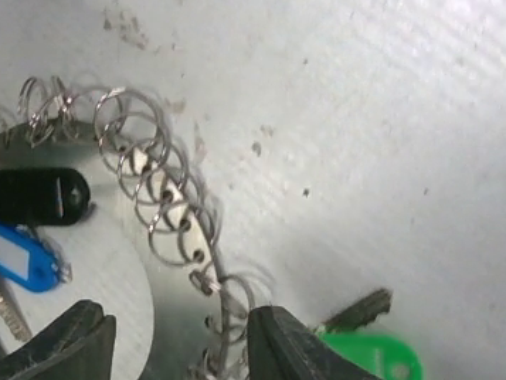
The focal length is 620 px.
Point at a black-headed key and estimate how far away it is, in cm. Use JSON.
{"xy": [33, 196], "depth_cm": 23.5}
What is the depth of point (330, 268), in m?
0.188
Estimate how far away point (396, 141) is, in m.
0.174
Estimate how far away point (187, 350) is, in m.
0.216
